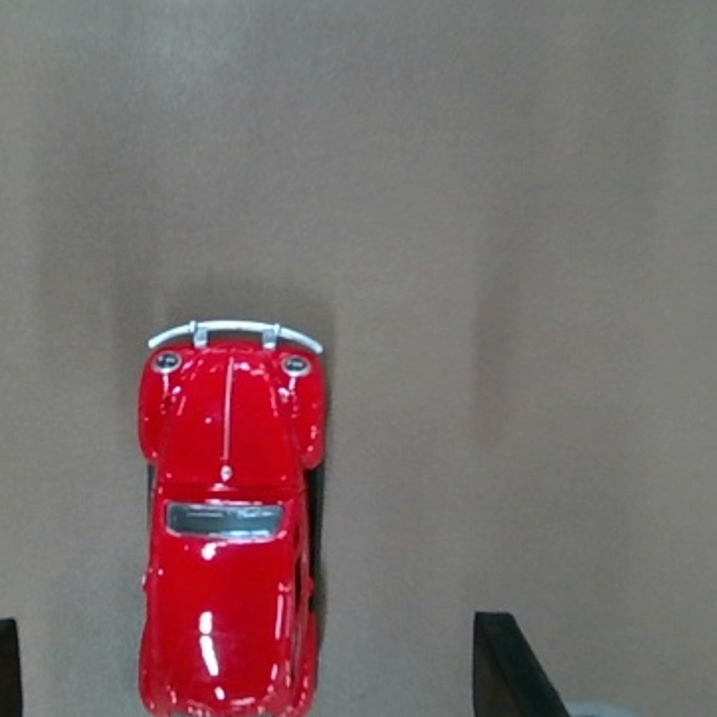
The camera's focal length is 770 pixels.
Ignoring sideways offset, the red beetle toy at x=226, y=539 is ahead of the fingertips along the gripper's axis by 1 cm.
